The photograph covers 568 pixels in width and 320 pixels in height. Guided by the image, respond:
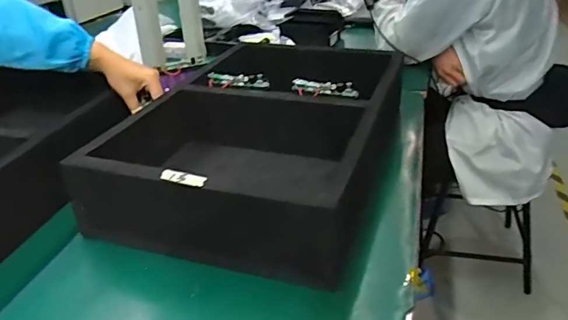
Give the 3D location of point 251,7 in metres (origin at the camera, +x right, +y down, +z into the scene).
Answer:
(-0.111, -0.519, 1.577)

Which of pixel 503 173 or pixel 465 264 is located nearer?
pixel 503 173

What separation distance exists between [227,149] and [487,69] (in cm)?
70.6

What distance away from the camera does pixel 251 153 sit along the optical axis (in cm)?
79.1

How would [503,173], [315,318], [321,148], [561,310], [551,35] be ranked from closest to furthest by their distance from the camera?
[315,318], [321,148], [551,35], [503,173], [561,310]

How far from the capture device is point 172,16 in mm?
1416

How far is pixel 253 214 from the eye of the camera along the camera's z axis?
0.508 metres

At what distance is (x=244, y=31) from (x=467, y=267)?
1.056 meters

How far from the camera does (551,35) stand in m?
1.098

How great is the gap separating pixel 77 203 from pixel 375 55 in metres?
0.595

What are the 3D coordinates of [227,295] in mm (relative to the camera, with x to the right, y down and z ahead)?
(-65, 156, 530)

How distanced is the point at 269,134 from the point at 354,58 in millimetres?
239

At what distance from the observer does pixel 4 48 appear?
2.331 feet

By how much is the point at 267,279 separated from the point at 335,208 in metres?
0.125

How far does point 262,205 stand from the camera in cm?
50.2

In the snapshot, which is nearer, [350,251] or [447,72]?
[350,251]

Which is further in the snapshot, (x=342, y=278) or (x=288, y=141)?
(x=288, y=141)

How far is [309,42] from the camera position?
51.35 inches

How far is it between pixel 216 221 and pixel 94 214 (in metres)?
0.186

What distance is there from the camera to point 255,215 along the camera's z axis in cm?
50.8

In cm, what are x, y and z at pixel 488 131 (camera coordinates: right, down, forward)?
(52.9, -7.3, 119.2)

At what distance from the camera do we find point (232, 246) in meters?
0.535

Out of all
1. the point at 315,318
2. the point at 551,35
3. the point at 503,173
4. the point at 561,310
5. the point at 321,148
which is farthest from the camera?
the point at 561,310
